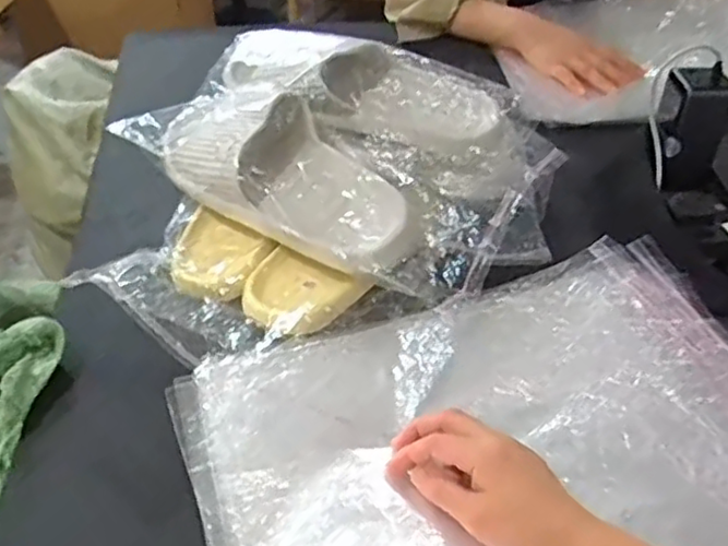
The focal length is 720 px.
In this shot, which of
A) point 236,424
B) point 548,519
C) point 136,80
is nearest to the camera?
point 548,519

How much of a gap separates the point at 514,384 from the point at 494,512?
12.7 centimetres

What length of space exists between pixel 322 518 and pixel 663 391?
10.08 inches

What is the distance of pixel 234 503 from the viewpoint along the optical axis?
463 mm

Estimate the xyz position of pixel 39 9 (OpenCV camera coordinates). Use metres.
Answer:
(-1.110, -0.903, 2.448)

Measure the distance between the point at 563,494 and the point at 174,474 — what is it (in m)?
0.251

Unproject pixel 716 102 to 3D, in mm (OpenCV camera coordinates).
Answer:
(331, -160, 671)

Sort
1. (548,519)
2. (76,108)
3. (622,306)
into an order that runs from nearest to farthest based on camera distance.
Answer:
(548,519) → (622,306) → (76,108)

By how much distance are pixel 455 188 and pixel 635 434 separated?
259mm

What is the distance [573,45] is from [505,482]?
0.681 meters

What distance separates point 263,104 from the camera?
2.067ft

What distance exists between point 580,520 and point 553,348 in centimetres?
16.1

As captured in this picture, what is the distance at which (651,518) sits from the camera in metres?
0.462

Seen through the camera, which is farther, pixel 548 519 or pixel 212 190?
pixel 212 190

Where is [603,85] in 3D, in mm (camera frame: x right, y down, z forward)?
(308, -241, 923)

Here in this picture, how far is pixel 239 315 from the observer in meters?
0.585

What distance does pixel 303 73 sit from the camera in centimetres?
65.9

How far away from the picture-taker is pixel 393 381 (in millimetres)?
536

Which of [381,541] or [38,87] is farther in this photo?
[38,87]

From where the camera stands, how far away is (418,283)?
1.867 ft

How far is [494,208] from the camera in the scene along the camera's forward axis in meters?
0.629

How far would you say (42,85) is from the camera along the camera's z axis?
132.5 cm
